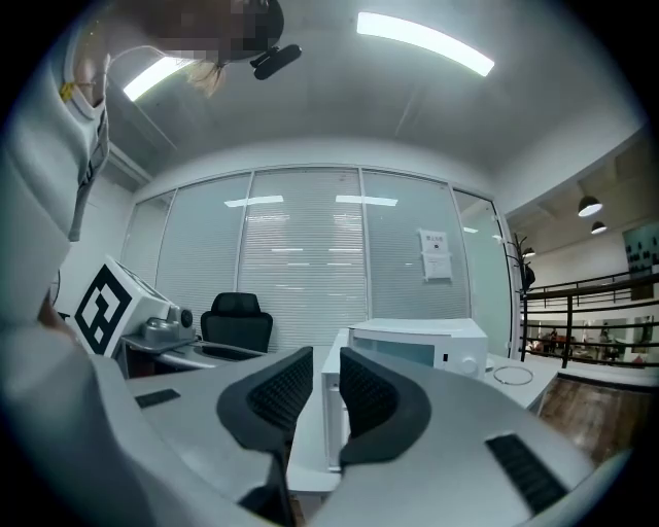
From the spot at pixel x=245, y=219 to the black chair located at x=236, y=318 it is 0.833 m.
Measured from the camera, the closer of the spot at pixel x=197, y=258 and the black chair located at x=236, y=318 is the black chair located at x=236, y=318.
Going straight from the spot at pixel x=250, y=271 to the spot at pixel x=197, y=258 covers 0.575 m.
